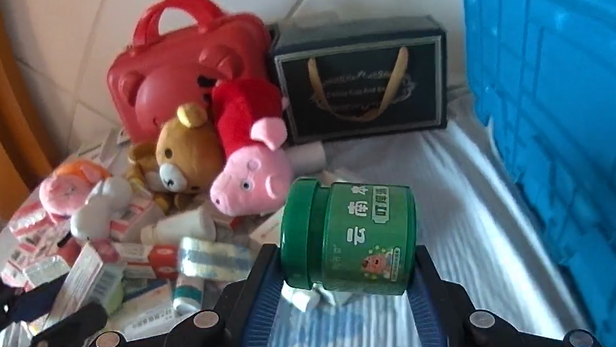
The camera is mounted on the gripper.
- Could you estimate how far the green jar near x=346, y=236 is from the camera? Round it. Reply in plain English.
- Relative to the camera, the green jar near x=346, y=236 sits at a depth of 11 centimeters.
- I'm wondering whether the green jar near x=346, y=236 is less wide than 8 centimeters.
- yep
